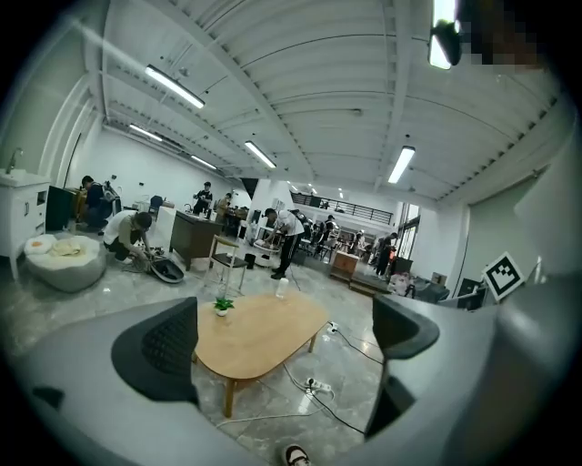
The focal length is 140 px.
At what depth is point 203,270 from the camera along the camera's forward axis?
6.005 ft

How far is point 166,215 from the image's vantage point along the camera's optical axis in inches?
102.11

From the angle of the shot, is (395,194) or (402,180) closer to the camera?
(402,180)

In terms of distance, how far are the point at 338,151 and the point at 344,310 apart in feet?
9.922

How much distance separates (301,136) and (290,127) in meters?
0.307

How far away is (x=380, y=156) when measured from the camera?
2.183 m

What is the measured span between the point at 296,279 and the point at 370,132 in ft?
9.909

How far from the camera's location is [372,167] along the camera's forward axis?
268.6 centimetres

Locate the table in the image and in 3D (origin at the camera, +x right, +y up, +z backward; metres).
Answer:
(259, 332), at (-0.153, -0.496, -0.585)

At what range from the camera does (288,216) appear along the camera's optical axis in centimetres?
261.0

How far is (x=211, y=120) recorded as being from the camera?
2333 millimetres

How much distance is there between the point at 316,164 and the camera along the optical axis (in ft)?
11.221

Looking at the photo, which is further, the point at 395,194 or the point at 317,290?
the point at 395,194

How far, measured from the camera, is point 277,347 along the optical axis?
52.5cm

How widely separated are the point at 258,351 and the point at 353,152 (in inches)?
127.15

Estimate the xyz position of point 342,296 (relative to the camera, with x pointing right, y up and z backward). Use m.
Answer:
(1.032, -1.261, -2.491)

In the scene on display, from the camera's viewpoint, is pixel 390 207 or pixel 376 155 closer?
pixel 376 155

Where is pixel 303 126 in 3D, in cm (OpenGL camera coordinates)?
(23.3, 193.5, -210.8)
